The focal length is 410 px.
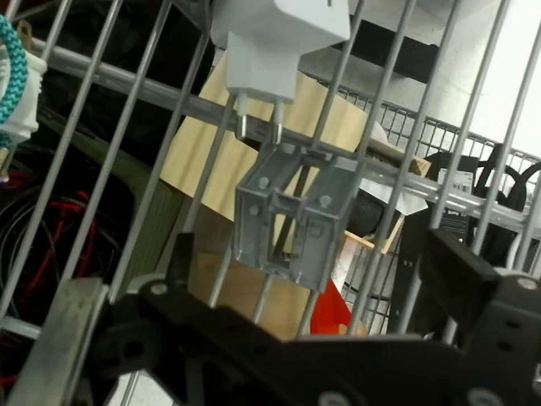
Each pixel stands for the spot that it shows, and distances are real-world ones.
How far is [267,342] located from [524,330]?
56mm

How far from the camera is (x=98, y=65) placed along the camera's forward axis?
6.92 inches

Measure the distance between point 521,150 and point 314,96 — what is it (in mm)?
767

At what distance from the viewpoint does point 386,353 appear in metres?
0.09

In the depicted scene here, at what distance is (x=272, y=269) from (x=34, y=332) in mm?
106

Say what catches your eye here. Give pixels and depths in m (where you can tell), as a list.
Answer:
- white plug adapter (265,62): 0.164 m
- wire shelf (146,91)

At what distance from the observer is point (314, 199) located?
170mm

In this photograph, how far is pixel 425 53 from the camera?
909mm

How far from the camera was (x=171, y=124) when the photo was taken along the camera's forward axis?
0.18m

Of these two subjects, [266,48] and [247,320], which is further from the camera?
[266,48]

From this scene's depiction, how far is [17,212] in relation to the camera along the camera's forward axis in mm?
302

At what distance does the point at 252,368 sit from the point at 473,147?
0.96 m

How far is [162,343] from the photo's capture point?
114mm

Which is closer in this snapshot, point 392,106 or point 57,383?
point 57,383

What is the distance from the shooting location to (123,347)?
110mm

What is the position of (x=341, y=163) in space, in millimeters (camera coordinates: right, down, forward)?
(30, -17, 183)

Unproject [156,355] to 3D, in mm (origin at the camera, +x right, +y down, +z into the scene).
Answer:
(-32, 43, 114)

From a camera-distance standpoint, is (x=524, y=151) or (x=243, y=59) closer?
(x=243, y=59)
